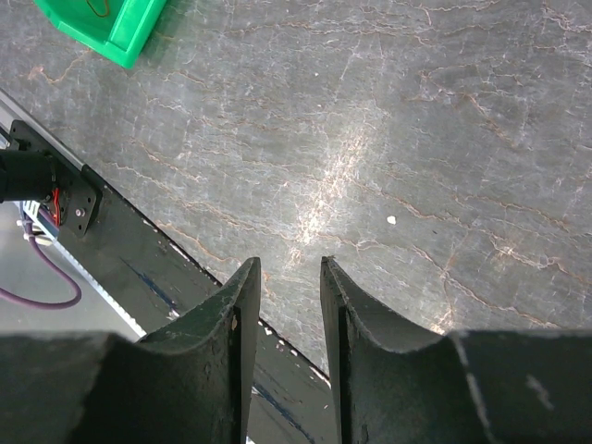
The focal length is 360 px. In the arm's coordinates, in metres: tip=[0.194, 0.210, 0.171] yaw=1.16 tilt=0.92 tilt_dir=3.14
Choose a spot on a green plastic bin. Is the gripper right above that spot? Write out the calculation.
Green plastic bin: at (117, 36)
Spot straight below the gripper: (380, 233)
Error right in the picture ≈ -0.241 m
Error up in the picture ≈ 0.185 m
Picture right, in the arm's axes = (cos(yaw), sin(yaw)) = (cos(1.16), sin(1.16)) = (0.399, 0.917)
Picture up, in the arm's axes = (-sin(yaw), cos(yaw)) = (-0.917, 0.399)
Move = error right · picture right + error up · picture up = -0.241 · (0.399, 0.917) + 0.185 · (-0.917, 0.399) = (-0.266, -0.147) m
Target = tip + move = (0.194, 0.210) + (-0.266, -0.147) = (-0.072, 0.063) m
Distance to move = √((-0.266)² + (-0.147)²) = 0.304 m
Lined up (within 0.02 m)? 0.304 ≥ 0.02, so no
